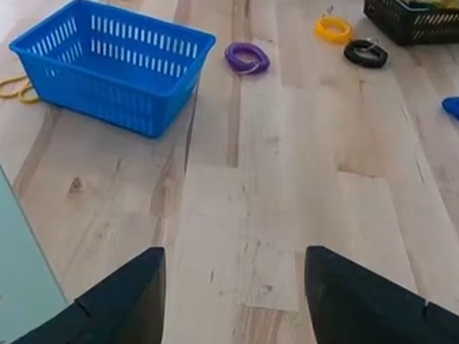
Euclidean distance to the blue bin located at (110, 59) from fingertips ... 39.1 cm
